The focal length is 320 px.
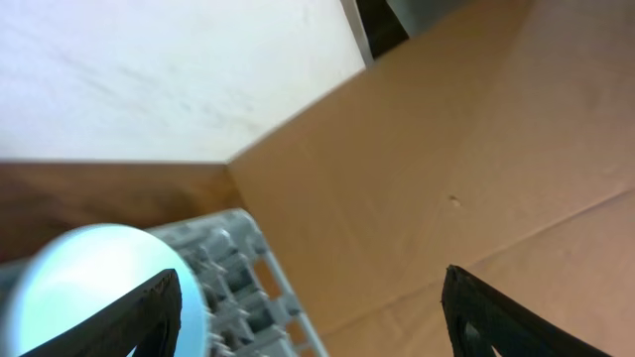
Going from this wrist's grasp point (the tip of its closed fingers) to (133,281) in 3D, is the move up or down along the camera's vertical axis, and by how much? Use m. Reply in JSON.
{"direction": "down", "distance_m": 0.038}

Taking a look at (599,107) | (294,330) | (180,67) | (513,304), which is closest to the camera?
(513,304)

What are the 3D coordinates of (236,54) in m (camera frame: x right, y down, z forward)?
(-0.086, -0.136, 0.355)

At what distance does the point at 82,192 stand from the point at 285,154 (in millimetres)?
355

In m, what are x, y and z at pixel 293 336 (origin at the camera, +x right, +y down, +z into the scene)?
(-0.029, 0.220, 0.442)

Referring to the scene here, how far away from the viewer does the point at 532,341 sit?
0.061 meters

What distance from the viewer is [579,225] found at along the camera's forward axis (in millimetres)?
519

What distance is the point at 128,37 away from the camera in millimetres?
256

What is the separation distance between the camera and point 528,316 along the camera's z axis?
67mm

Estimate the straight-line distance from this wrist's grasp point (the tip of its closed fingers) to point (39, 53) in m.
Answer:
0.267

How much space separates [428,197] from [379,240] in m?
0.119

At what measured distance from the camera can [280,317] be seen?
0.442m

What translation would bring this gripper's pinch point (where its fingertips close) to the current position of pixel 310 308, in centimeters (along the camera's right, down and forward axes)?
(-0.9, 22.9, 54.6)

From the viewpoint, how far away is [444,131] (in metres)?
0.567

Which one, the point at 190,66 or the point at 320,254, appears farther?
the point at 320,254

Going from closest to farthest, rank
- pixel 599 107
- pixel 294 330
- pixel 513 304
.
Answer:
pixel 513 304 < pixel 294 330 < pixel 599 107

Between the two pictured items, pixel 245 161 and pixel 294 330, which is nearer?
pixel 294 330

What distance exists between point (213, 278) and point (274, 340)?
11.9 centimetres

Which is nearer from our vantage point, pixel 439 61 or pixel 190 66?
pixel 190 66

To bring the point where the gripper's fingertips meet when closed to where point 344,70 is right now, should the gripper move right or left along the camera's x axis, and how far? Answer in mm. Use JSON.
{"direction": "right", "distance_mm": 53}

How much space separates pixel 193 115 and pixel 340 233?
0.344 metres

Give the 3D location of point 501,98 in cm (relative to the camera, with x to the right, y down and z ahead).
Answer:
(31.7, -13.3, 54.2)

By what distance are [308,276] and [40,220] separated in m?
0.445

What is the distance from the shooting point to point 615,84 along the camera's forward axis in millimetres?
500

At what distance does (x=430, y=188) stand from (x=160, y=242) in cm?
47.1

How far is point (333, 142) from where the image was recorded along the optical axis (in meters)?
0.618

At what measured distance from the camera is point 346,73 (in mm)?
576
